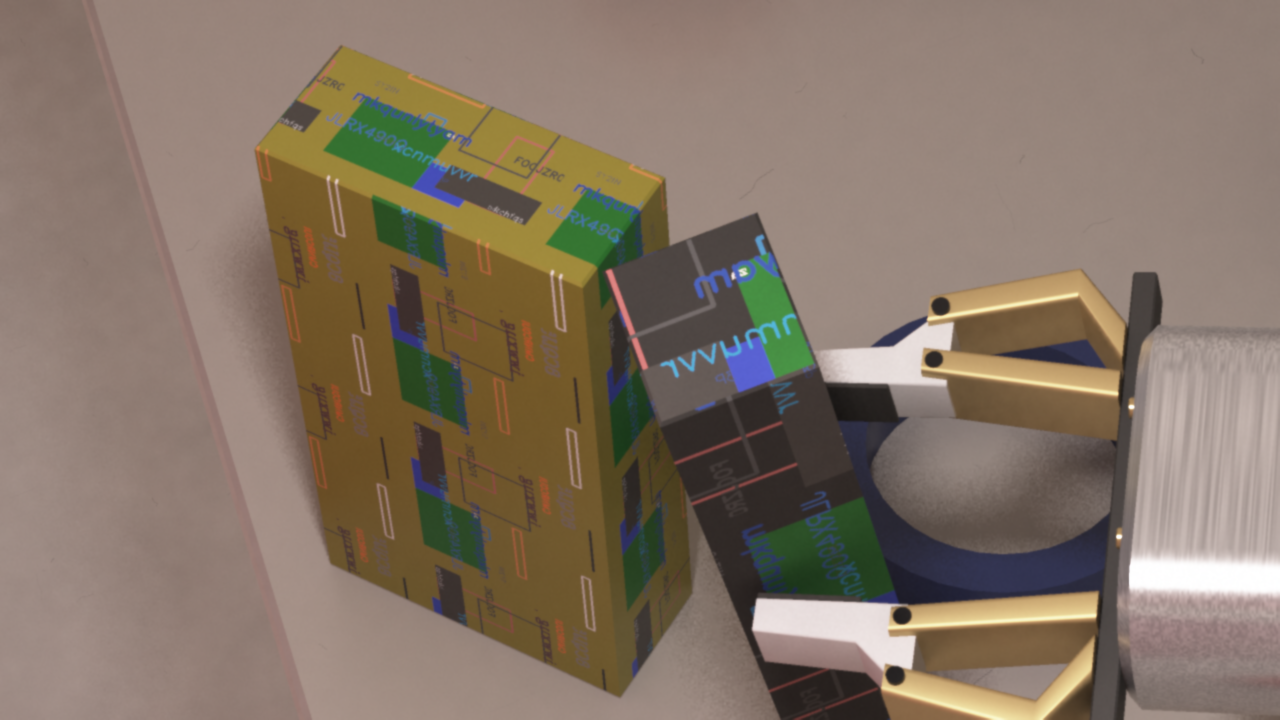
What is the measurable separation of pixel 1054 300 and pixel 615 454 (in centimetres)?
13.5

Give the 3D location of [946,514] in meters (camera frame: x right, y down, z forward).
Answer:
(0.087, 0.044, 1.159)

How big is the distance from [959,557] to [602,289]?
0.567 feet

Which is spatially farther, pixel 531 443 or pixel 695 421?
pixel 531 443

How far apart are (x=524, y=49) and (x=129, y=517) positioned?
0.996m

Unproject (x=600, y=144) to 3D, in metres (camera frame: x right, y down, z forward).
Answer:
(-0.012, -0.066, 1.253)

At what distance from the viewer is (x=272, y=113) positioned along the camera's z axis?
126.8 centimetres

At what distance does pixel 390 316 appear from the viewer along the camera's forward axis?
1.042 metres

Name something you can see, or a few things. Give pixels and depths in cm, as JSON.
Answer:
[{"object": "box", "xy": [476, 365], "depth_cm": 103.7}]

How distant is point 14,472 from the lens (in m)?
2.250

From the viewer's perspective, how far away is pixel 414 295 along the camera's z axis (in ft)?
3.374

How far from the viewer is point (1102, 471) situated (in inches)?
45.92

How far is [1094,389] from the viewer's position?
3.143 ft

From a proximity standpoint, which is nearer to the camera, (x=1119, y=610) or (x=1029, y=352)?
(x=1119, y=610)

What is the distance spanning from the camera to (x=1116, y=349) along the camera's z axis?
96.4 cm

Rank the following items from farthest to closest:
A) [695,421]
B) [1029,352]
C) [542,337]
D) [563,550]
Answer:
[1029,352] > [563,550] > [542,337] > [695,421]

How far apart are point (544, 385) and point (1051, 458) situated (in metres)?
0.203

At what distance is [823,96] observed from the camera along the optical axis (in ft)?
4.137
